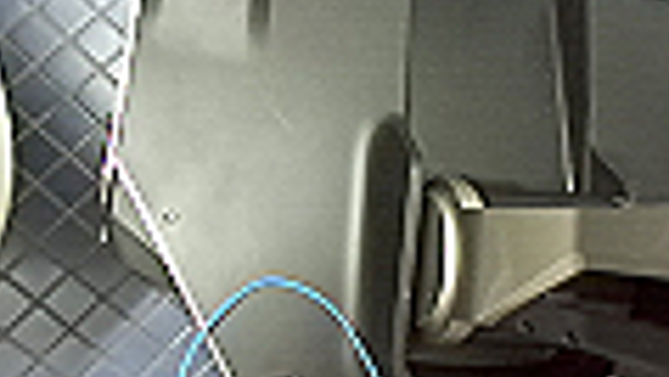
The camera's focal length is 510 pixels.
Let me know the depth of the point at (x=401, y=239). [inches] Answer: 14.5 in
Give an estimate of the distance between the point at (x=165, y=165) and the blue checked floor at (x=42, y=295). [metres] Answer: 0.372 m
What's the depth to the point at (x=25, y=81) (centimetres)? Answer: 63.6 cm
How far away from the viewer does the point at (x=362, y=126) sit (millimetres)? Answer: 412 mm
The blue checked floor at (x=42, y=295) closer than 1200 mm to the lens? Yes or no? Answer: Yes
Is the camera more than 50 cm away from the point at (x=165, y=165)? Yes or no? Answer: No
